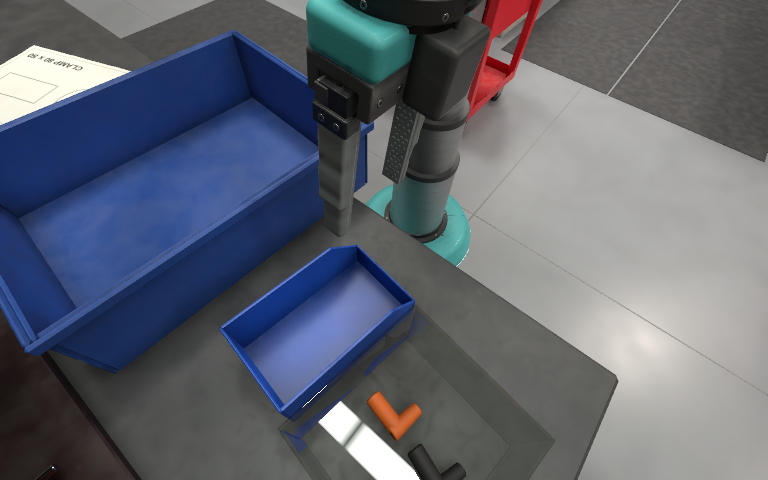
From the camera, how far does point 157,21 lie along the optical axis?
2.393 metres

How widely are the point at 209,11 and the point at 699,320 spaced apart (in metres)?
3.279

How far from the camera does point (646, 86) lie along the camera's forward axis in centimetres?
219.0

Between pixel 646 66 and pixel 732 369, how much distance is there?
6.405 ft

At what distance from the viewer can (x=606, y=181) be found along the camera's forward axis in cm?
175.1

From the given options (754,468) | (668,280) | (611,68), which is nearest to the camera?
(754,468)

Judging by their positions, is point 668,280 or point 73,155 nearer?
point 73,155

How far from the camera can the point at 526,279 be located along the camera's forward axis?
1440 millimetres

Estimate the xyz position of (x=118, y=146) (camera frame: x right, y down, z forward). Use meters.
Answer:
(-0.400, -0.141, 0.536)

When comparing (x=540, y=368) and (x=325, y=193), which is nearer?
(x=325, y=193)

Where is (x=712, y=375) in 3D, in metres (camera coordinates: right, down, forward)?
(1.162, 0.479, 1.260)

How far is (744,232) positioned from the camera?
1611 millimetres

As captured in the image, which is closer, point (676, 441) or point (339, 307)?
point (339, 307)

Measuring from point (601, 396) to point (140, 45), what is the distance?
289.4cm

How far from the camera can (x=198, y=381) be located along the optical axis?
0.395 meters

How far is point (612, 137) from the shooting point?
6.330 ft

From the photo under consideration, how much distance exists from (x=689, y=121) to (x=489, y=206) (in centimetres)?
140.5

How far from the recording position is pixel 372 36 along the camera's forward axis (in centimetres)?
13.3

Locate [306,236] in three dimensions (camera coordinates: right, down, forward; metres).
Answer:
(-0.110, -0.005, 0.503)

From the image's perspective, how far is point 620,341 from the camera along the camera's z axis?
1315 millimetres

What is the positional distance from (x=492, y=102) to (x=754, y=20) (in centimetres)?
245.5

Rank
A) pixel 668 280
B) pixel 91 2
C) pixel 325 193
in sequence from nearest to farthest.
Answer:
pixel 325 193 → pixel 668 280 → pixel 91 2

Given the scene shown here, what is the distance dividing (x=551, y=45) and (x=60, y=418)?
9.597ft
